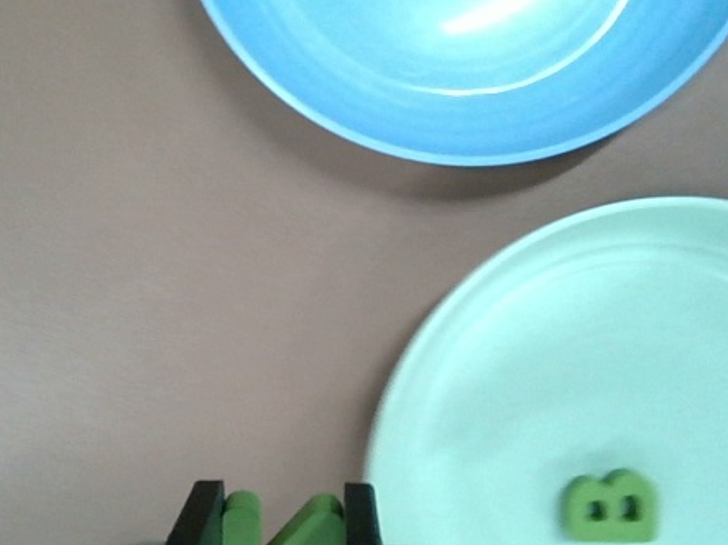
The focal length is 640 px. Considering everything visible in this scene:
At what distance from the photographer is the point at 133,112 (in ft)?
0.77

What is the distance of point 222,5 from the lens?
210mm

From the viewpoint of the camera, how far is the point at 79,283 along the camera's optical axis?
23.4 cm

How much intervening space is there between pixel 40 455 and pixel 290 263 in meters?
0.12

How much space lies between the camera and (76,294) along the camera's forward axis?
234 millimetres

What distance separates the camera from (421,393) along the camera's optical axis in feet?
0.72

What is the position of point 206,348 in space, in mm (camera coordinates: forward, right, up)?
(235, -59, -29)

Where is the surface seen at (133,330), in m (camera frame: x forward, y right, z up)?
(0.235, -0.087, -0.022)

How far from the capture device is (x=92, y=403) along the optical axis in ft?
0.77

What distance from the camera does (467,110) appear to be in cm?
22.8

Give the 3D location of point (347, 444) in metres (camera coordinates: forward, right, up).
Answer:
(0.237, -0.006, -0.064)

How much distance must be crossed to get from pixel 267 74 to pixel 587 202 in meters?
0.12

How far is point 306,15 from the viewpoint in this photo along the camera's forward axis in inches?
8.99

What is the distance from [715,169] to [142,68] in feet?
0.70

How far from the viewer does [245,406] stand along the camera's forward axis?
0.24 m

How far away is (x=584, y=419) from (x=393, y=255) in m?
0.09

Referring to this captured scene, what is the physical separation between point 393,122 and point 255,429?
0.401 feet

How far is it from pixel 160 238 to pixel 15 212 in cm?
5.7
